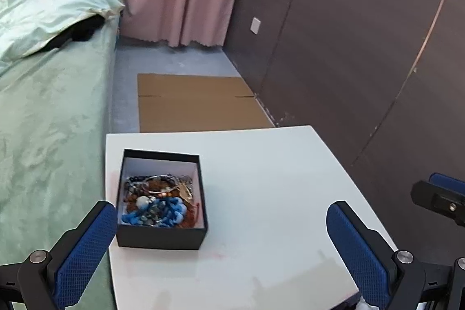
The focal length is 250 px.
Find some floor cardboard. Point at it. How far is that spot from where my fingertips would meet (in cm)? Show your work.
Where the fingertips would meet: at (219, 194), depth ≈ 13.1 cm
Floor cardboard: at (173, 102), depth ≈ 127.4 cm
Ahead = object depth - fingertip depth = 127.4 - 13.1 = 114.3 cm
Right of the fingertips ≈ -23.8 cm
Down from the fingertips ≈ -17.3 cm
Distance = √(ahead² + right² + down²) = √(114.3² + (-23.8)² + (-17.3)²) = 118.0 cm
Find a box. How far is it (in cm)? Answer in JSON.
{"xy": [137, 163], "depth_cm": 33.2}
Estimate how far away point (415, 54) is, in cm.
56.0
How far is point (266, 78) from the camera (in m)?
1.362
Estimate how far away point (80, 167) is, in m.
0.343
